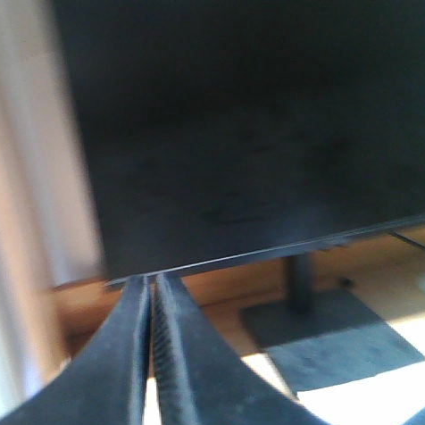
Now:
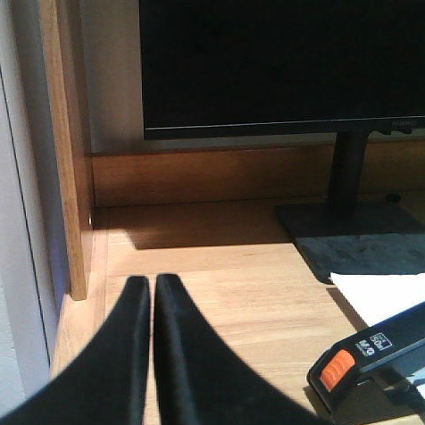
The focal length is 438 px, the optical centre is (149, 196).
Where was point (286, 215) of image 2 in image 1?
[251, 320]
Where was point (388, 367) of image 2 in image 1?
out of view
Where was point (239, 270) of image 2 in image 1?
hidden
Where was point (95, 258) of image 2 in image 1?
hidden
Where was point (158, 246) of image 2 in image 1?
hidden
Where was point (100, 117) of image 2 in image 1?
[61, 249]
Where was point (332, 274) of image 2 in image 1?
[299, 393]
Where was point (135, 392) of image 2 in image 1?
on the gripper
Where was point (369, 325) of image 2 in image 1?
out of view
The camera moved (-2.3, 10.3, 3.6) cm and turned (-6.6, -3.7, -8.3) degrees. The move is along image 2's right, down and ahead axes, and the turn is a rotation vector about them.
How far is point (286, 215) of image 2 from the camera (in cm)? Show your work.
Match in image 1: (251, 320)
Lens distortion: small
Corrected for the turn = (251, 320) rotated by (6.6, 3.7, 8.3) degrees = (263, 284)
Parallax in y = 284 - 215 = 69 px
Pixels from centre = 284 - 196 = 88 px
Depth = (focal length × move down - pixels from centre × move ahead) / parallax = (438 × 10.3 - 88 × 3.6) / 69 = (4511.4 - 316.8) / 69 = 4194.6 / 69 = 60.8 cm
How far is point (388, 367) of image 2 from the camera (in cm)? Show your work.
Match in image 1: out of view, so can't triangulate
Depth ≈ 31.2 cm
